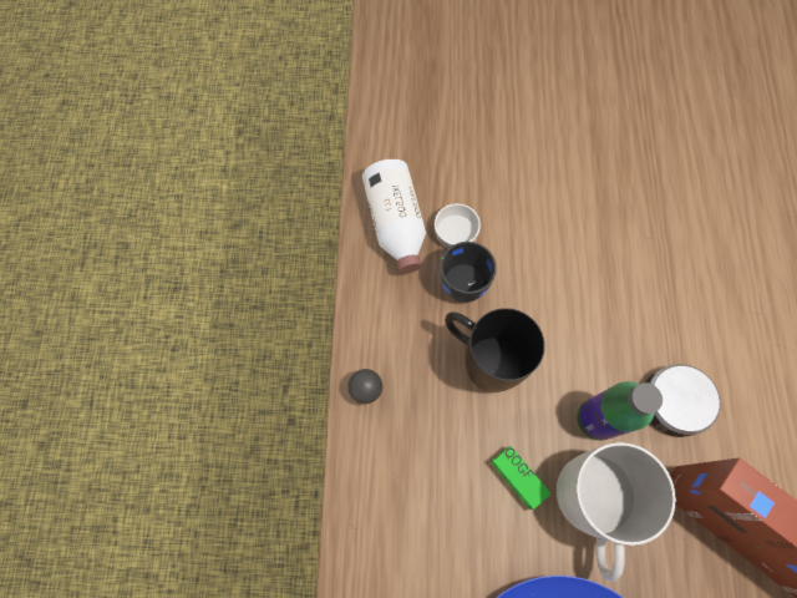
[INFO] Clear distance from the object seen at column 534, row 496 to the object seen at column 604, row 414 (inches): 3.3 in
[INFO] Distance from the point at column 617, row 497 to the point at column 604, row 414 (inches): 5.2 in
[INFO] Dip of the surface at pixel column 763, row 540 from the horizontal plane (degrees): 90°
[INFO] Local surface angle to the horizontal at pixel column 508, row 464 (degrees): 1°
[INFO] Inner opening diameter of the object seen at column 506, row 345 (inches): 3.1 in
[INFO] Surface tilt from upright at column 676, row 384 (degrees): 90°
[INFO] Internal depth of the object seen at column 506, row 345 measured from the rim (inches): 4.2 in
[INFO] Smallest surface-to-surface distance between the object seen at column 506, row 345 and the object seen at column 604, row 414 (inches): 3.0 in
